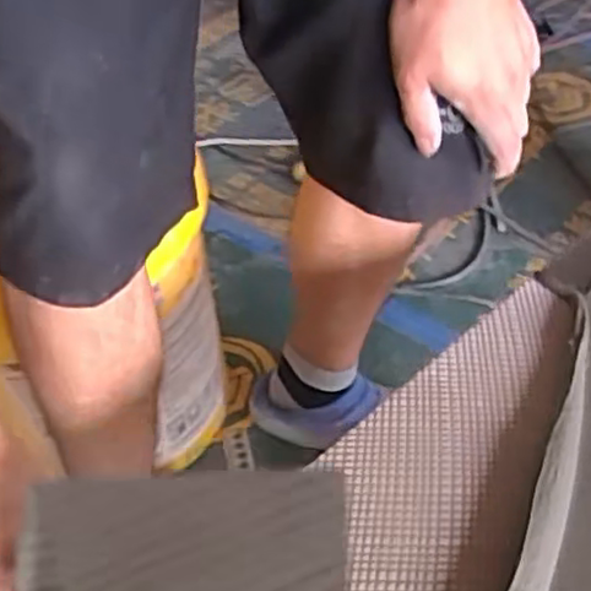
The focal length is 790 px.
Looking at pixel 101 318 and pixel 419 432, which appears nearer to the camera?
pixel 419 432

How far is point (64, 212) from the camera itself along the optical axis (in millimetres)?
495

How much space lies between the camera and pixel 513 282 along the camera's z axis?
1.079 m

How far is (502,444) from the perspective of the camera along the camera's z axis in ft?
1.555

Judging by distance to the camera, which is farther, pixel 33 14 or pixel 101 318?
pixel 101 318

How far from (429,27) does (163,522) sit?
1.072 ft

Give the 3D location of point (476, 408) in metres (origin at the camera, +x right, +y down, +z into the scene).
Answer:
(0.116, 0.073, 0.495)

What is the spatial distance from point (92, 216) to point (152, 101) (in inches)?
3.24

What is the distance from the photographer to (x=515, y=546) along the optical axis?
0.413 m

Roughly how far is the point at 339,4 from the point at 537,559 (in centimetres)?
36.5

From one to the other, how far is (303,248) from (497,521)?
1.136 feet

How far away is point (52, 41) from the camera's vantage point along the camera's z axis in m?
0.466

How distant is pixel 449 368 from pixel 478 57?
0.658 ft

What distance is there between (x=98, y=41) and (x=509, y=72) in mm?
253

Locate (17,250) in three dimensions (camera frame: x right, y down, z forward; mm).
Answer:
(-173, -27, 529)

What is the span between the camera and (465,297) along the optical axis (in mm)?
1046

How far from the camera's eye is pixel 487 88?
0.509m

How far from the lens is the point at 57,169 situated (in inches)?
19.12

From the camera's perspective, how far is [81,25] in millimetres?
465

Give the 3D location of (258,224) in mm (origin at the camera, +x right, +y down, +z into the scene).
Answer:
(-52, -103, 1200)
